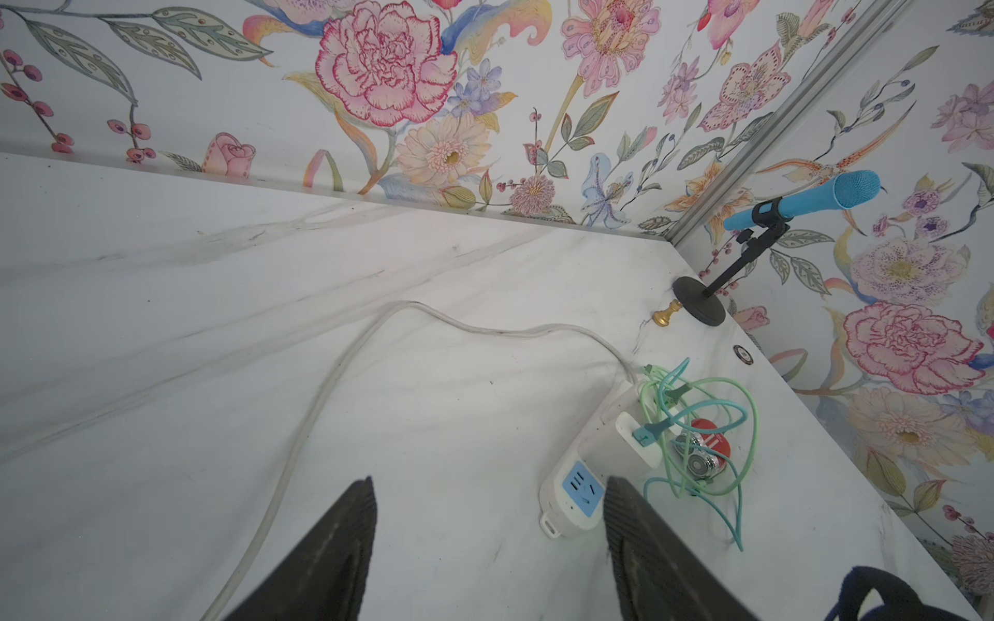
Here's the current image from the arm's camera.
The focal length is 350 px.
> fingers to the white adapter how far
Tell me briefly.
Around 9.9 inches to the white adapter.
